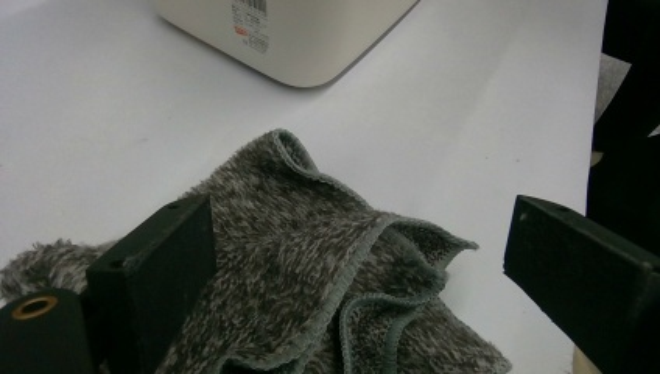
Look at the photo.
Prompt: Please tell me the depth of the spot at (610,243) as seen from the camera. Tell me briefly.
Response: 70 millimetres or so.

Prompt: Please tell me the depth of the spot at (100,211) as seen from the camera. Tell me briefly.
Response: 174 millimetres or so.

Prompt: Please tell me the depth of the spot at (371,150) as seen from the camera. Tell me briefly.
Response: 216 millimetres or so.

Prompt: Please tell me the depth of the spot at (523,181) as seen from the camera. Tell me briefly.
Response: 216 millimetres or so.

